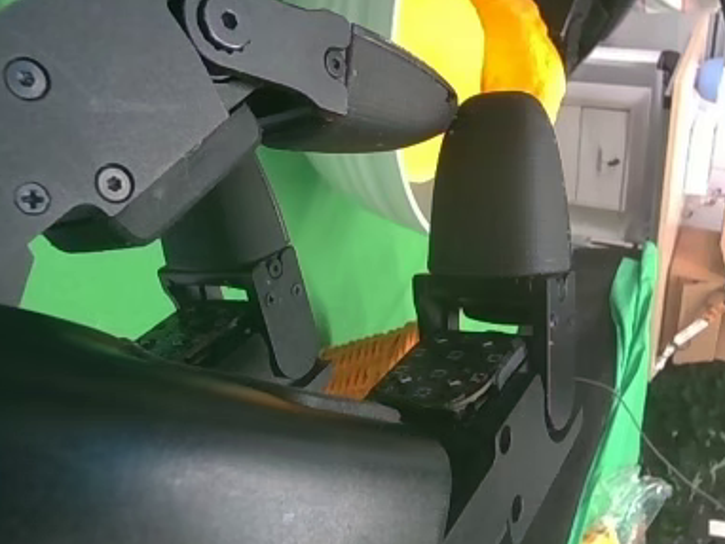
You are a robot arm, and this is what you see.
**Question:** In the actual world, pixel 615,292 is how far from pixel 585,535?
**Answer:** around 42.2 centimeters

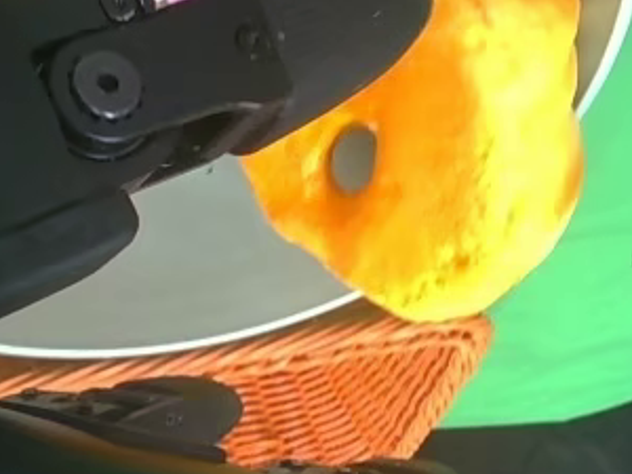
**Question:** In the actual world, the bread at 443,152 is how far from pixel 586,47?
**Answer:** around 4.3 centimeters

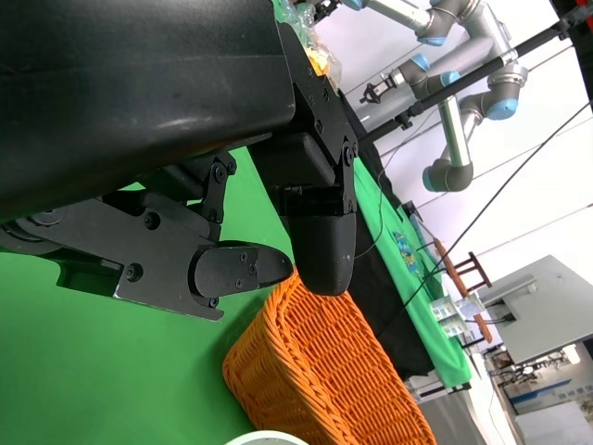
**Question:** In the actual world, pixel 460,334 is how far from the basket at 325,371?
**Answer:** around 73.9 centimeters

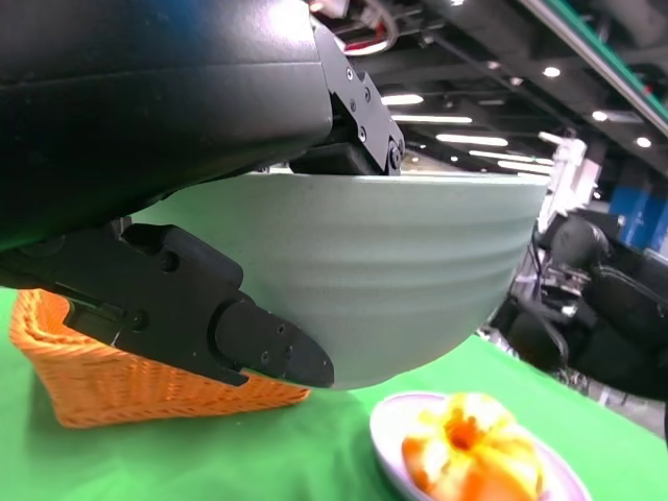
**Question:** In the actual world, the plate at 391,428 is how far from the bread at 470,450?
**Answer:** around 9.2 centimeters

